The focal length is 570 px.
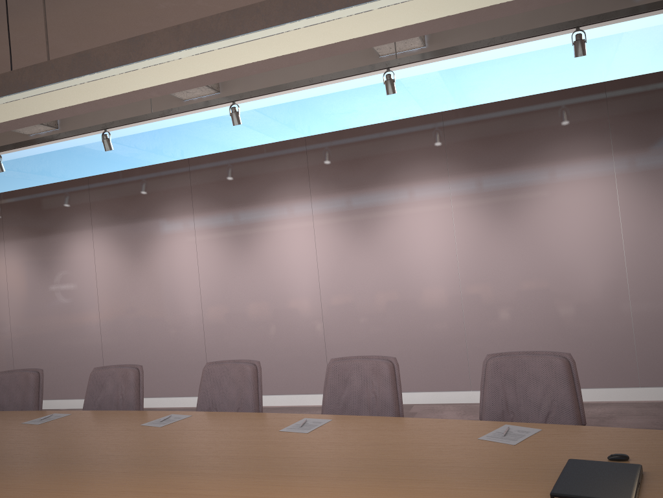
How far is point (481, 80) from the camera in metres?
6.20

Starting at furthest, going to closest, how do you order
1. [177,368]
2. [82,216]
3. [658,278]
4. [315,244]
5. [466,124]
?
[82,216], [177,368], [315,244], [466,124], [658,278]

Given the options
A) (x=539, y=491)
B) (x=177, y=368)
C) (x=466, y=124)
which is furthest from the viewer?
(x=177, y=368)

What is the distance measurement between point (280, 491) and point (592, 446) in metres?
1.17

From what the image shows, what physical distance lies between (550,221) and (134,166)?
209 inches

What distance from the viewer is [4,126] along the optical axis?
5227 mm

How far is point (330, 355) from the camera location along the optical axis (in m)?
6.43

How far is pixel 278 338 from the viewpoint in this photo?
664 cm

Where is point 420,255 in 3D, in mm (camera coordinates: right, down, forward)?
(944, 72, 6091)

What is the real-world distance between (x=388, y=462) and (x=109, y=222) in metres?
6.20

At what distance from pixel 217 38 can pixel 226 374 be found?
2360 mm

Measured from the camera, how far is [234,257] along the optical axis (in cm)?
684

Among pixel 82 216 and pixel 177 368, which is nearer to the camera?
pixel 177 368

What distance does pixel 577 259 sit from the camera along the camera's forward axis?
18.3ft

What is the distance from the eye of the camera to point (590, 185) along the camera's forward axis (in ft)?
18.2

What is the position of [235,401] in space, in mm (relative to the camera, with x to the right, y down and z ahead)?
(-635, 1003, 3792)

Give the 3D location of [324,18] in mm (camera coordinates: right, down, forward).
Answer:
(-27, -833, 2079)

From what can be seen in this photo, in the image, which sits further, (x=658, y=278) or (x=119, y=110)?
(x=119, y=110)

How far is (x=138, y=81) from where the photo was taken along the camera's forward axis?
98.0 inches

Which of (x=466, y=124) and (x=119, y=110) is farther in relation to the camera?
(x=119, y=110)

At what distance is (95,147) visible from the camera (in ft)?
26.1

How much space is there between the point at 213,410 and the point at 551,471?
246 centimetres

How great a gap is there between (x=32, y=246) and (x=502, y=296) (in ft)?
20.4
